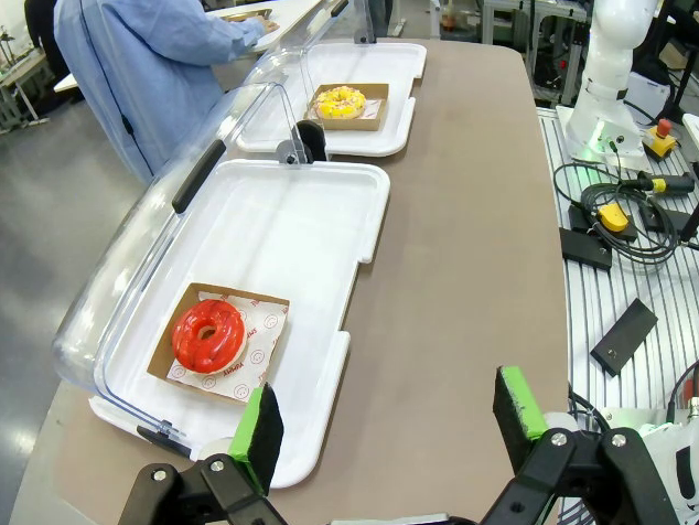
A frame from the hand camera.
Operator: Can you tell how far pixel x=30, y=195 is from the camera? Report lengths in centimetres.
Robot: Maybe 234.7 cm.
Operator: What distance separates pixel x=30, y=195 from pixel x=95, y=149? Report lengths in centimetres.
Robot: It's about 65.2 cm.
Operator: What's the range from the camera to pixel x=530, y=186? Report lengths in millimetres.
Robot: 572 mm from the camera.
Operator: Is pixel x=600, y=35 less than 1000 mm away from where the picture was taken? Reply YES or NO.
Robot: YES
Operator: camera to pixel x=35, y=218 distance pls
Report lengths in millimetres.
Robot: Estimated at 2147 mm.
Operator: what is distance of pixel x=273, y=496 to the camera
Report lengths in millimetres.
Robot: The camera is 350 mm from pixel x=273, y=496.
